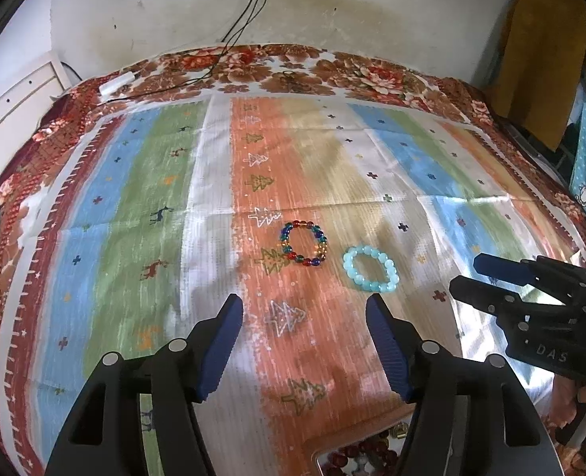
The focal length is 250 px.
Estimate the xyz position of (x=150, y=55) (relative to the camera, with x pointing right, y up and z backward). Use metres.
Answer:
(-0.570, 0.712, -0.634)

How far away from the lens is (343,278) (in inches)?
10.69

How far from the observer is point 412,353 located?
69 mm

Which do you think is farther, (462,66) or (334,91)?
(462,66)

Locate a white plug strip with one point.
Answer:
(116, 84)

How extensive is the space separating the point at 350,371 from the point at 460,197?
1.298ft

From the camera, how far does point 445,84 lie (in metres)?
0.80

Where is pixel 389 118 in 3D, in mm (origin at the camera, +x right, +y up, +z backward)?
(263, 333, -584)

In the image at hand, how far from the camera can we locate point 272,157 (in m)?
0.40

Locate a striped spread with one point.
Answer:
[148,223]

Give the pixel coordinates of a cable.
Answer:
[236,36]

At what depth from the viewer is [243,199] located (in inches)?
13.09

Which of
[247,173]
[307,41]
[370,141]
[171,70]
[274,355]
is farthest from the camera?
[307,41]

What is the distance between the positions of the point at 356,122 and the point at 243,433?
60.4 cm

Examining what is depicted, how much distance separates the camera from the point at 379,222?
1.081ft

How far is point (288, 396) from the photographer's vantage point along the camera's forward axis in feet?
0.60

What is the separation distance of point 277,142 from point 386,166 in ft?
0.68

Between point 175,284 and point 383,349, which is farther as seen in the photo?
point 175,284

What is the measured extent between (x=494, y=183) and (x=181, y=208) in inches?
27.89

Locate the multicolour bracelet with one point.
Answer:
(304, 243)

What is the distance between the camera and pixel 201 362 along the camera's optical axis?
70 mm
